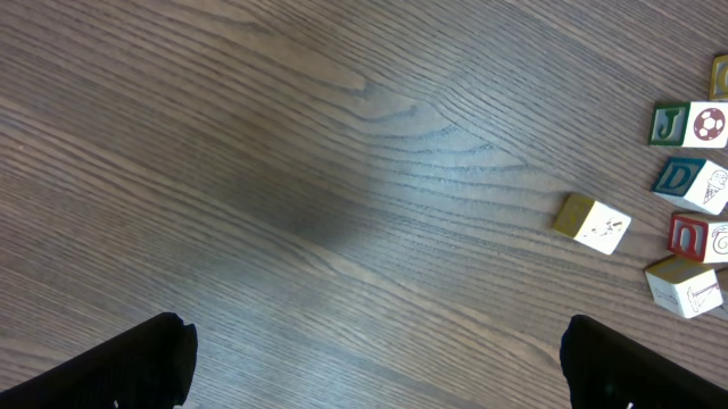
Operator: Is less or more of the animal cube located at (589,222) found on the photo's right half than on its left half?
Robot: more
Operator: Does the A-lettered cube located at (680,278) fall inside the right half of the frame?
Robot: yes
